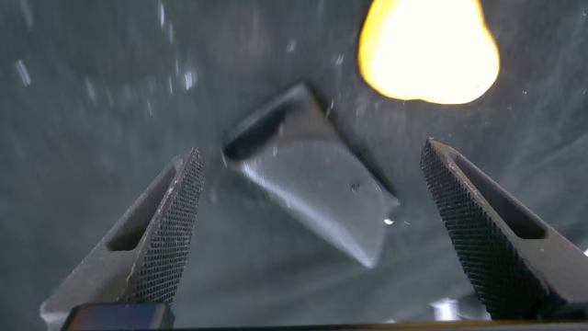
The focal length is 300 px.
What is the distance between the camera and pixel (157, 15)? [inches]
6.1 inches
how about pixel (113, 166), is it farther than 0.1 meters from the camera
yep
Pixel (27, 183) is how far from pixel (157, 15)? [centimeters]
12.4 centimeters
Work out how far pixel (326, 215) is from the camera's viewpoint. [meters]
0.221 meters
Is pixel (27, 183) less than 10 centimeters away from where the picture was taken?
nope
